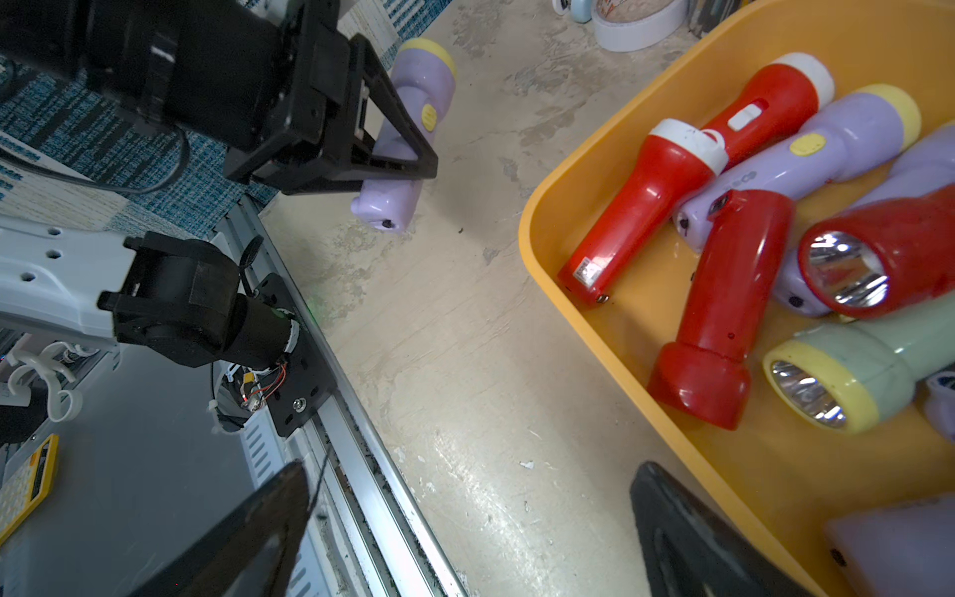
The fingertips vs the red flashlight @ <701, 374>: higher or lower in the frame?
lower

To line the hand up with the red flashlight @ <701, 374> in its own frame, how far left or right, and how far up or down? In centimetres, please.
12.0 right and 2.6 down

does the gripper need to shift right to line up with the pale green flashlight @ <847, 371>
yes

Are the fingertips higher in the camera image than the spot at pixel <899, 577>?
yes

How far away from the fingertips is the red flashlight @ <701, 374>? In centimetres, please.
14.6

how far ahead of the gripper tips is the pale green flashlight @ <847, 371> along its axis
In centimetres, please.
6.1

